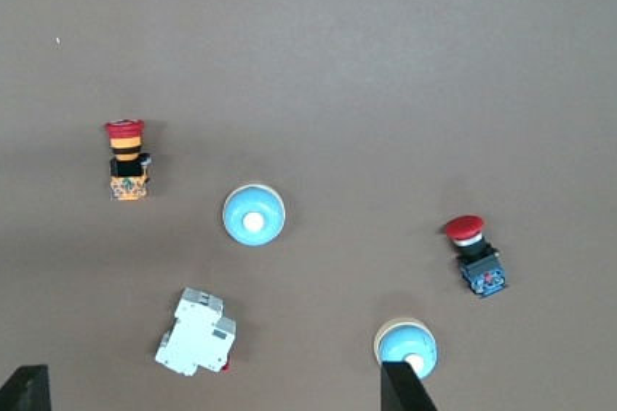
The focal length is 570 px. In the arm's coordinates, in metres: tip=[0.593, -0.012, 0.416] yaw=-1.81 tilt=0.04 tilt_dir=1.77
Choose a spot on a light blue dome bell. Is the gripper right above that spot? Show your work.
Light blue dome bell: at (253, 209)
Spot straight below the gripper: (251, 172)
Gap right in the image: about 0.002 m
Gap up in the image: about -0.031 m
Image right, in the arm's axes = (cos(yaw), sin(yaw)) = (cos(-1.81), sin(-1.81)) = (-0.237, -0.972)
Image up, in the arm's axes = (-sin(yaw), cos(yaw)) = (0.972, -0.237)
Move = gap right * image right + gap up * image up = 0.002 * (-0.237, -0.972) + (-0.031) * (0.972, -0.237) = (-0.031, 0.005) m
Target = tip + move = (0.593, -0.012) + (-0.031, 0.005) = (0.562, -0.007) m
Length of the move = sqrt((-0.031)^2 + 0.005^2) = 0.031 m
Lined up (within 0.02 m)? 0.031 >= 0.02, so no
